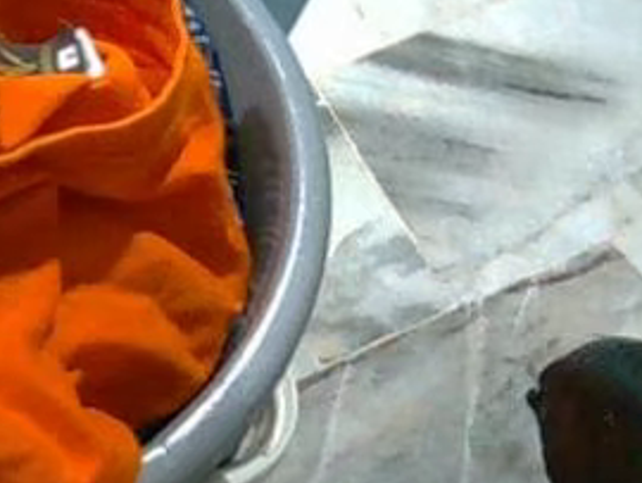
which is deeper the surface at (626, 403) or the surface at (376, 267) The surface at (376, 267).
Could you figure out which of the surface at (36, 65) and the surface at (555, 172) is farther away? The surface at (555, 172).
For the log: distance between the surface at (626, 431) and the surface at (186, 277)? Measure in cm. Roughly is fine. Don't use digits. Twenty centimetres.
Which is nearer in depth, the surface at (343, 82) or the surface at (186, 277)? The surface at (186, 277).
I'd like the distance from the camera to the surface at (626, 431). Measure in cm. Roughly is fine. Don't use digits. Nine centimetres.
